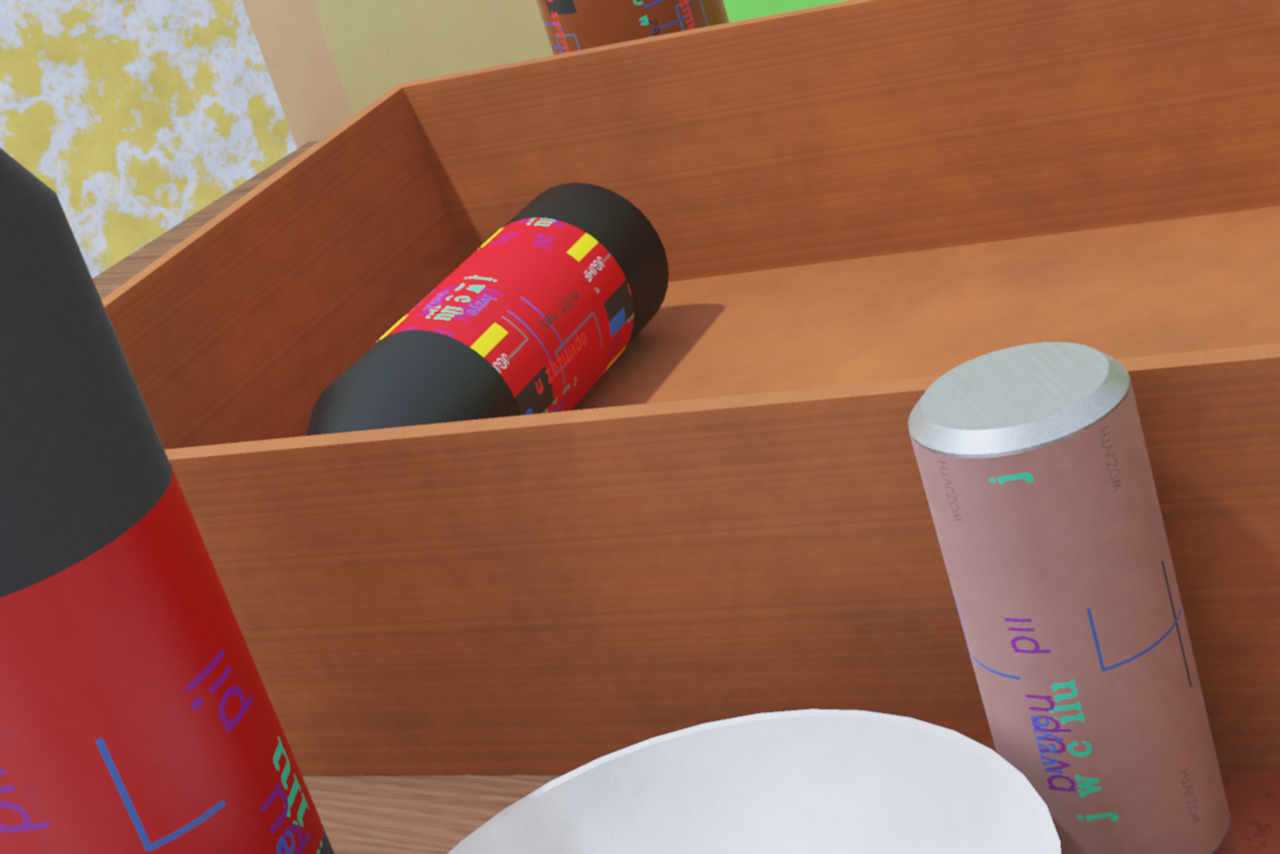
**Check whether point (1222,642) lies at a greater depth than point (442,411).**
no

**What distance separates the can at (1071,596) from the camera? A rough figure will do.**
515 millimetres

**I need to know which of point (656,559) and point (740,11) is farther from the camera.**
point (740,11)

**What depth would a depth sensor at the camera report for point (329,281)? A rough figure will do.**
1002 millimetres

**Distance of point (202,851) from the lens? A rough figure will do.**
572 millimetres

